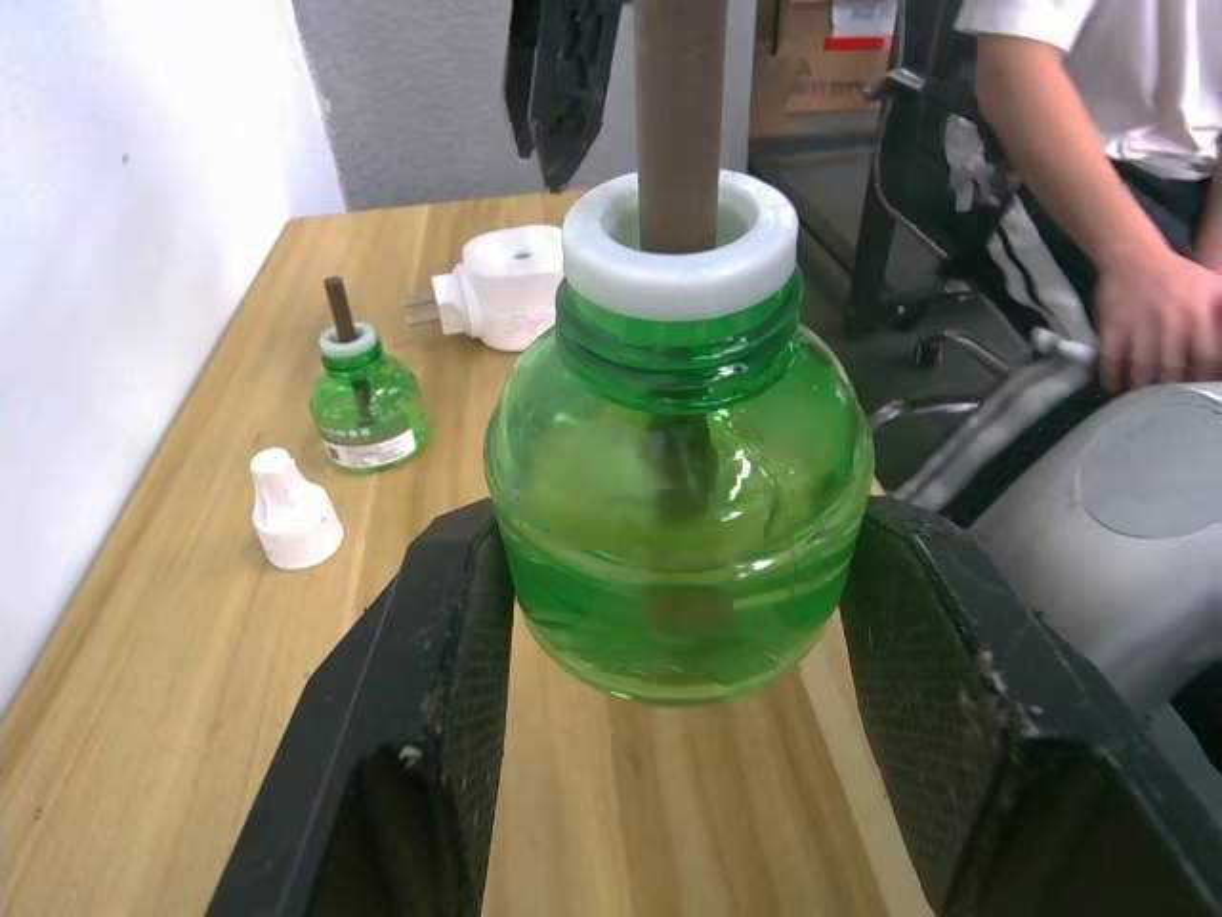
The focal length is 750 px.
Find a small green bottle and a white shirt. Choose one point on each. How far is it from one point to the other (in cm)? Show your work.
Small green bottle: at (367, 405), depth ≈ 28.3 cm
White shirt: at (1142, 58), depth ≈ 75.0 cm
Difference in the image plane ≈ 74.5 cm
Depth difference = 75.0 - 28.3 = 46.7 cm
Straight-line distance = √(difference in the image plane² + depth difference²) = √(74.5² + 46.7²) = 87.9 cm
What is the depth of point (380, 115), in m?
0.643
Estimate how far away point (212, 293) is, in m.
0.395
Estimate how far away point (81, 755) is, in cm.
21.1
